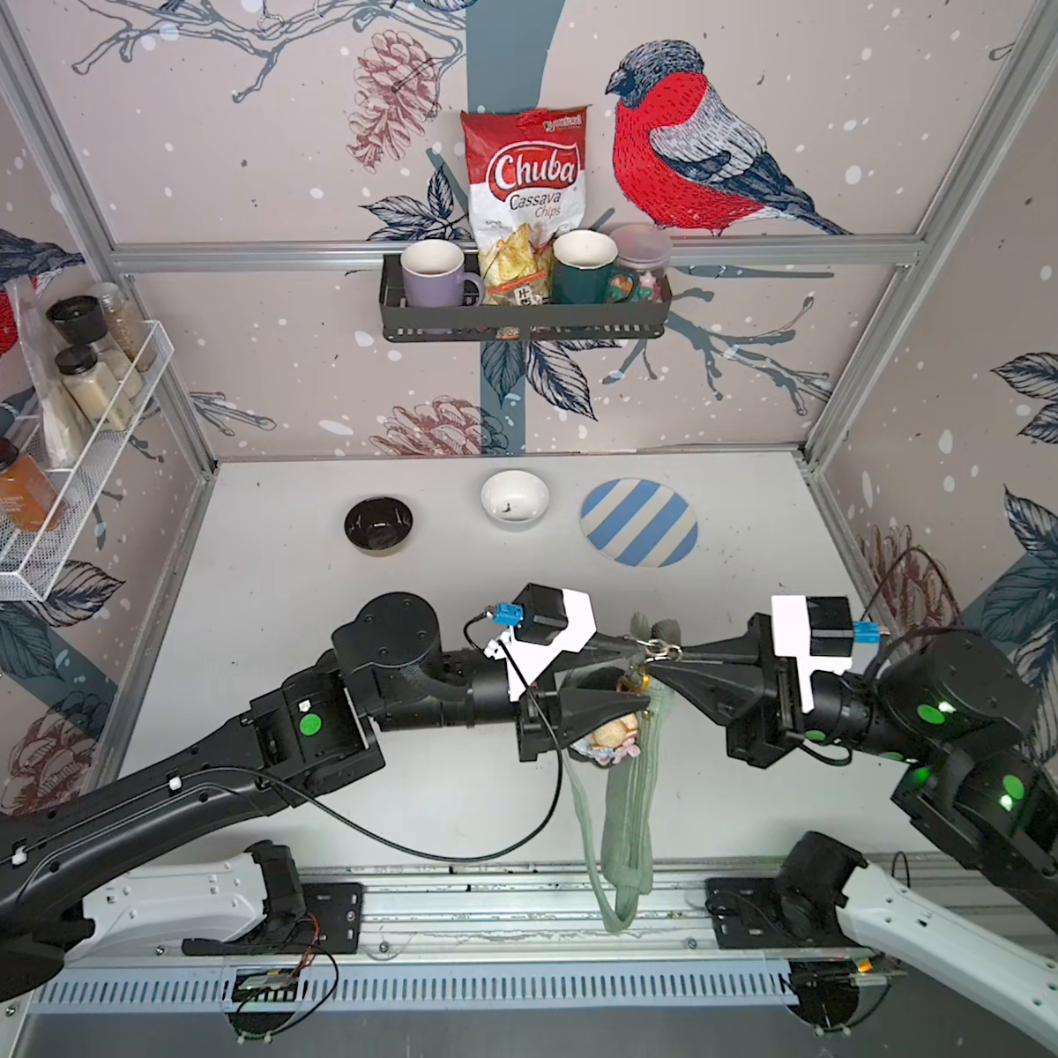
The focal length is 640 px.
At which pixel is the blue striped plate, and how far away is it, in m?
(637, 522), 1.127 m
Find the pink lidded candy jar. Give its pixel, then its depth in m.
(644, 246), 0.862 m
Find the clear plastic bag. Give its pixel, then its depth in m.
(65, 437), 0.717 m
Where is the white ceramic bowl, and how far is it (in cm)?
(515, 500), 113.7 cm
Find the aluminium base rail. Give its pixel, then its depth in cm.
(470, 941), 73.5 cm
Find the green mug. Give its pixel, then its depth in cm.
(584, 271), 81.2 cm
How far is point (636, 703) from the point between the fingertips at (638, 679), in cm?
2.7
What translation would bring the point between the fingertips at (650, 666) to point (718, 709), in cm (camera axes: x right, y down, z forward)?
5.3, 3.4, 0.1
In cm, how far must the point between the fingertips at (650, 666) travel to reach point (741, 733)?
8.3
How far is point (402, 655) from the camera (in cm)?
40.8
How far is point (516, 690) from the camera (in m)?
0.470
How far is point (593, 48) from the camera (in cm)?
78.4
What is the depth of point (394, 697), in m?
0.437
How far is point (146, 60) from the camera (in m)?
0.778
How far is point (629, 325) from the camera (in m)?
0.913
